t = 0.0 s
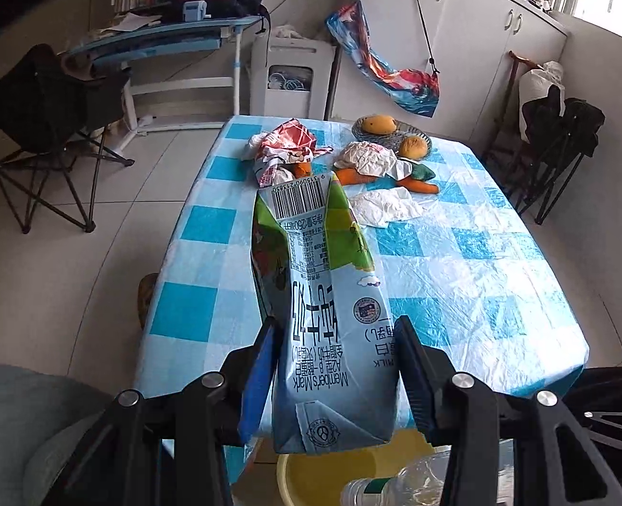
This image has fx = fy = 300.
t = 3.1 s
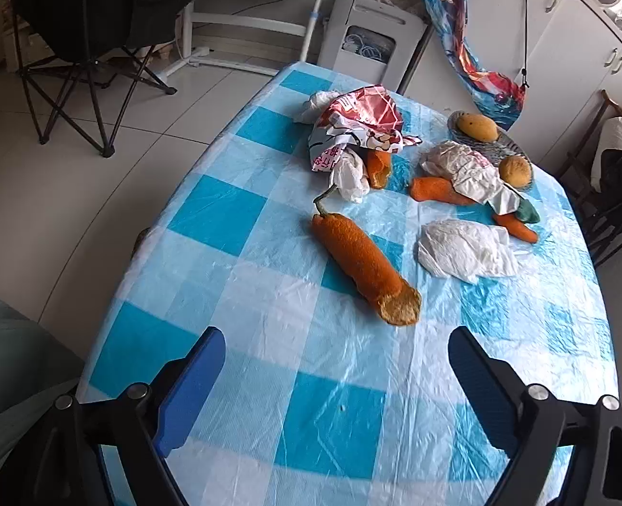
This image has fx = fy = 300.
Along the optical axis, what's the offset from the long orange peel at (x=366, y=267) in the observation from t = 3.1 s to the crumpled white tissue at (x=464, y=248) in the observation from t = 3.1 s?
Around 3 centimeters deeper.
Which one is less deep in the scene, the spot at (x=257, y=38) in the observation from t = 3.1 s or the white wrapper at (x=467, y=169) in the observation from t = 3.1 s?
The white wrapper at (x=467, y=169) in the observation from t = 3.1 s sits closer.
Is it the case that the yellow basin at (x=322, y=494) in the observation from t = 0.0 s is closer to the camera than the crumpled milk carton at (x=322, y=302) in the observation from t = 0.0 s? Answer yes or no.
no
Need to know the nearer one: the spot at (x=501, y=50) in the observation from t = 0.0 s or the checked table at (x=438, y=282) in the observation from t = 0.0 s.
the checked table at (x=438, y=282) in the observation from t = 0.0 s
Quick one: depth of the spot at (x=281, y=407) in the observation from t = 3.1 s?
14 centimeters from the camera.
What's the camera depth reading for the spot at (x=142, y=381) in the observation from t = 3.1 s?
Approximately 13 centimeters.
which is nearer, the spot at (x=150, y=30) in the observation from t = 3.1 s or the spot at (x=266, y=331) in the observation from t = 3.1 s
Should be the spot at (x=266, y=331) in the observation from t = 3.1 s.
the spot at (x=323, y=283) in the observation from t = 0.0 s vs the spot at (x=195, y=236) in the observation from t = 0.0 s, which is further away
Farther: the spot at (x=195, y=236) in the observation from t = 0.0 s
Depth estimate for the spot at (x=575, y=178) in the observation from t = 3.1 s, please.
The depth is 99 centimeters.
